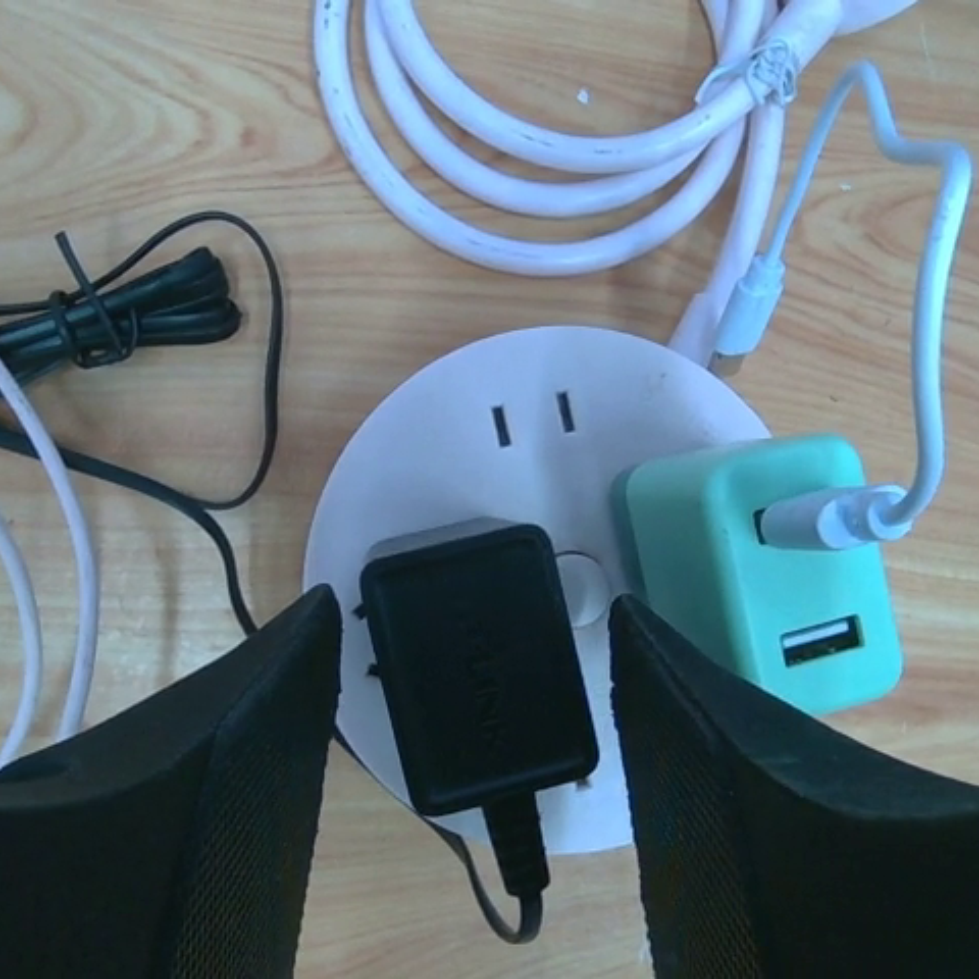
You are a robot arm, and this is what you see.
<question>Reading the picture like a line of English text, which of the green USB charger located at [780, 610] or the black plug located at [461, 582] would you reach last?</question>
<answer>the green USB charger</answer>
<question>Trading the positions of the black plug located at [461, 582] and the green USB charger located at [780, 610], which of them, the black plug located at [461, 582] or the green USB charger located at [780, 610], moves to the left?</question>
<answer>the green USB charger</answer>
